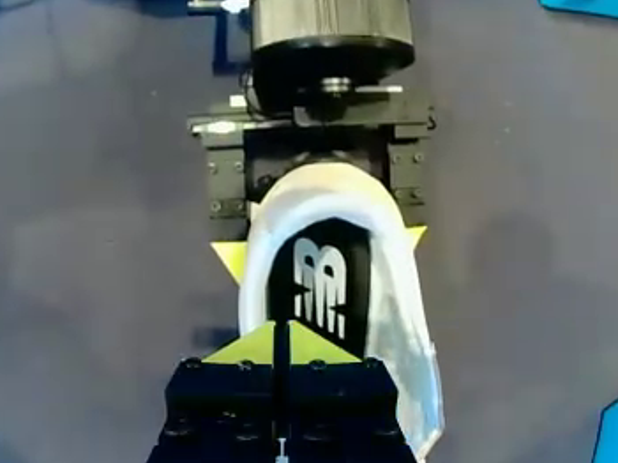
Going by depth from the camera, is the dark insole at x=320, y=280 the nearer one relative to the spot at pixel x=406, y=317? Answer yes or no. no
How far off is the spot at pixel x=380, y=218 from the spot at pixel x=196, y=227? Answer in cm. 14.8cm
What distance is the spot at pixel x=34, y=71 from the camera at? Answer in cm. 24.0cm
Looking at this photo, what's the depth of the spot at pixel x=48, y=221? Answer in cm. 24.1cm
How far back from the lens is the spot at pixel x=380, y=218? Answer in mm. 141mm
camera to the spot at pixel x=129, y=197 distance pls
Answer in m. 0.244m
